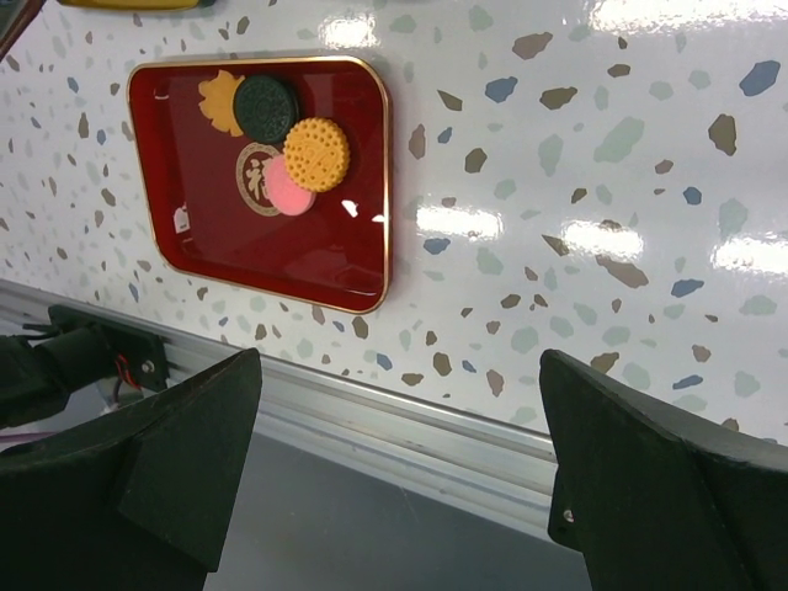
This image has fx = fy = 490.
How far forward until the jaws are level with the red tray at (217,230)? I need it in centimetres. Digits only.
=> 23.0
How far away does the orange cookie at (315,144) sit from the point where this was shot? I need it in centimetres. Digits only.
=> 31.9
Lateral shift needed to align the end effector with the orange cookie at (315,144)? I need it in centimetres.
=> 5.7 left
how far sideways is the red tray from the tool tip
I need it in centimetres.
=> 15.9 left
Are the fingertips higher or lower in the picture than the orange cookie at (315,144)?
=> lower
